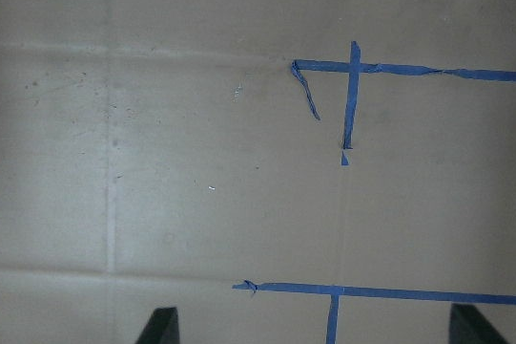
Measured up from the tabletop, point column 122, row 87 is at 0.0 centimeters.
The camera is 46.6 centimeters above the tabletop.
